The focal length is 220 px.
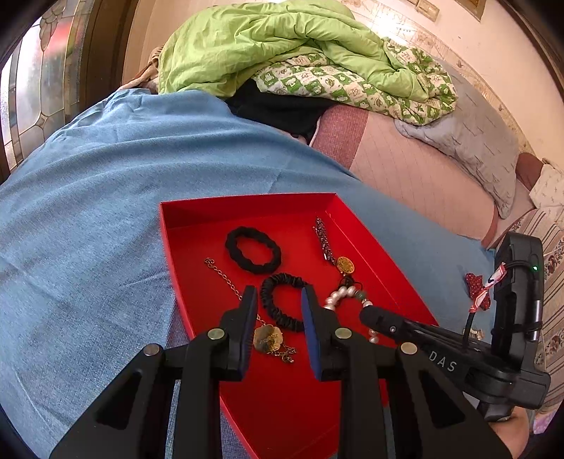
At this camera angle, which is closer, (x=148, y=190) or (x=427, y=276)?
(x=148, y=190)

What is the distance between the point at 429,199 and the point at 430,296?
1.198ft

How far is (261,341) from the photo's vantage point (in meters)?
0.154

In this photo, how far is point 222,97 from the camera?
430 millimetres

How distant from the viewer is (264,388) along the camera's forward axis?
0.132 m

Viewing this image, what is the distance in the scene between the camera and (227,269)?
0.194m

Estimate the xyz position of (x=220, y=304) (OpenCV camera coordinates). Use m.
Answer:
(-0.050, 0.057, 0.168)

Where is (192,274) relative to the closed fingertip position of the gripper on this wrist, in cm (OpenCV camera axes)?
(-7.6, -0.1, 4.6)

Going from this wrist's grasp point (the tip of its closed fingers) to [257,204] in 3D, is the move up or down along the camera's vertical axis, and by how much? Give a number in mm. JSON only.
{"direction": "up", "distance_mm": 70}

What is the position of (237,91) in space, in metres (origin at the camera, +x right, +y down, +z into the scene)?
(-0.110, -0.368, 0.459)

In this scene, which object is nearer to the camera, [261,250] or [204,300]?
[204,300]

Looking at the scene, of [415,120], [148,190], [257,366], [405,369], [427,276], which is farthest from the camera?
[415,120]

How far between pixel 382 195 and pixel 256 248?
0.389 m

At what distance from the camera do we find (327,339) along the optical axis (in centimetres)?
7.5

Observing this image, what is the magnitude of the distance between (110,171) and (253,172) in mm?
208

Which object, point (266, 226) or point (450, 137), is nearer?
point (266, 226)

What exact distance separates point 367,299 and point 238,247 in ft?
0.509

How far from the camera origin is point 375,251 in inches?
10.24

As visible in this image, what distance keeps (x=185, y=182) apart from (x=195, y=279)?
13.6cm

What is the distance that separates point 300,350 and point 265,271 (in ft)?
0.260

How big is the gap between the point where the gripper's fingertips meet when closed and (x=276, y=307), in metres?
0.061

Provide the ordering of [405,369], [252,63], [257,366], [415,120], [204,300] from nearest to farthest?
[405,369] < [257,366] < [204,300] < [252,63] < [415,120]

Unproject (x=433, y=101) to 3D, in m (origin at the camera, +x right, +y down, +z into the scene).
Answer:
(0.414, -0.363, 0.392)

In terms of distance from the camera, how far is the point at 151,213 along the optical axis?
200mm

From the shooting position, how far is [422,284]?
0.956ft

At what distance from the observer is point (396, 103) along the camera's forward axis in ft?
1.372

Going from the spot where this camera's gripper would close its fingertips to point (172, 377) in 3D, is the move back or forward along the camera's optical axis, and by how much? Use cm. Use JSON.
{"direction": "back", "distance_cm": 6.8}
